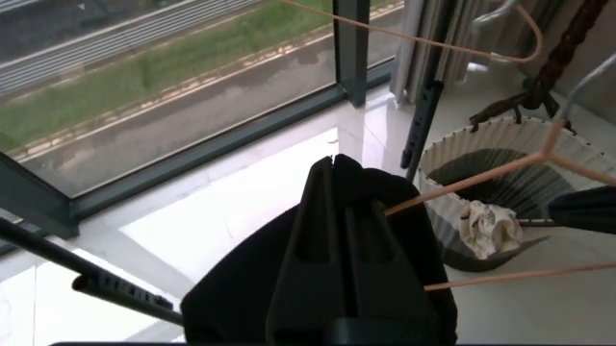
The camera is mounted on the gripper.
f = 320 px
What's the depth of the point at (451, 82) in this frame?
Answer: 156.8 cm.
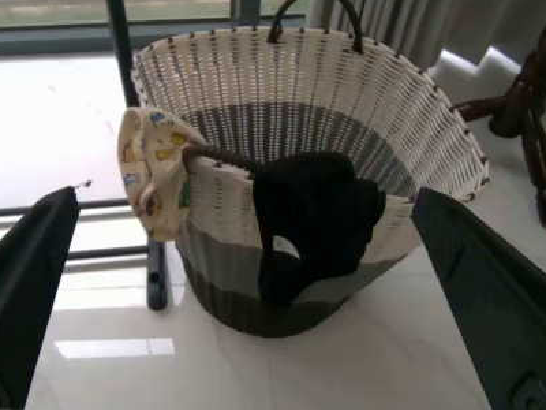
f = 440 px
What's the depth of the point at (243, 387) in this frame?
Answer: 79.5 cm.
